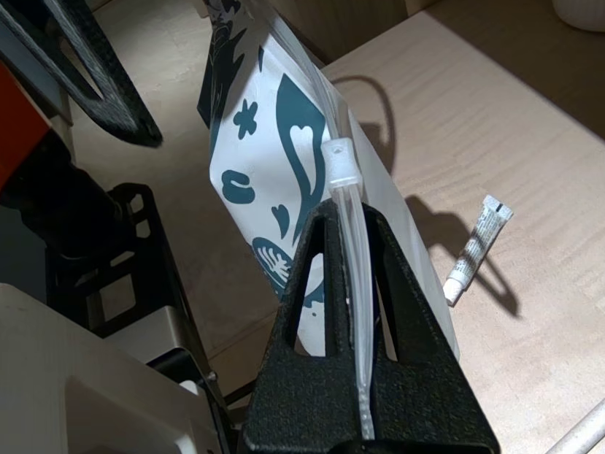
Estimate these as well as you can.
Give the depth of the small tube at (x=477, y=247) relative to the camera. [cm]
Around 27.9 cm.
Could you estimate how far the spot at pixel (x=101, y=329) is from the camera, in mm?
Around 489 mm.
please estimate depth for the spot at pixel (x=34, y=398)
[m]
Around 0.216 m.
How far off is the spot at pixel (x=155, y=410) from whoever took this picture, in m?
Around 0.328 m.
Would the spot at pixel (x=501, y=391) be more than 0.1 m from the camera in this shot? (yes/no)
Yes.
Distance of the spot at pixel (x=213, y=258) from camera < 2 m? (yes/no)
Yes.
